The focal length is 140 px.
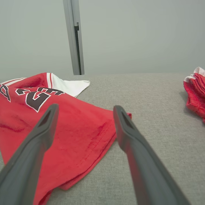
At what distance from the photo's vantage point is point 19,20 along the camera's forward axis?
61.1 cm

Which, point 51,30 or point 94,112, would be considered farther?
point 51,30

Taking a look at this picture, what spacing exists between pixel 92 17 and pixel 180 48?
431mm

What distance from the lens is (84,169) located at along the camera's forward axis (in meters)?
0.180

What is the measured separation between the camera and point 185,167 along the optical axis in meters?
0.189

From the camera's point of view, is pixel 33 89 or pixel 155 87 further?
pixel 155 87

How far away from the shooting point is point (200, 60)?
70.3cm

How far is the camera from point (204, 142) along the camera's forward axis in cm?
22.0

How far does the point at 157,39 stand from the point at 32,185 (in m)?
0.738

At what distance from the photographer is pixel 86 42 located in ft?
2.215

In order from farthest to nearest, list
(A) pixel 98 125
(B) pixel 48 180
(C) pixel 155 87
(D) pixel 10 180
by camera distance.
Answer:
(C) pixel 155 87 > (A) pixel 98 125 > (B) pixel 48 180 > (D) pixel 10 180

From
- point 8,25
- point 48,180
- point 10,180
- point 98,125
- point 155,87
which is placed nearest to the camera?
point 10,180

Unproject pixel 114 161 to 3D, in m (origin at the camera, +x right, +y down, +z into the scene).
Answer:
(0.016, 0.079, 0.193)

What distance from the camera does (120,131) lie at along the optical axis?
0.089 metres

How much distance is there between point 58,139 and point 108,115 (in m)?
0.089

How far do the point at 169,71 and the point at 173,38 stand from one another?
0.519 feet

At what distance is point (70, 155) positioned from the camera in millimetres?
195

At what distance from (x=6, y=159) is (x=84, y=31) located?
625 millimetres

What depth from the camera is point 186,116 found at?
26.5cm

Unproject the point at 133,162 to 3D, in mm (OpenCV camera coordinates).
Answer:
(16, 30, 72)

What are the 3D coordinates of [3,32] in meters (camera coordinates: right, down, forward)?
(-0.497, -0.352, 0.639)

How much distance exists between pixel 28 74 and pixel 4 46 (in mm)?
182

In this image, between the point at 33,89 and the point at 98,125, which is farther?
the point at 33,89
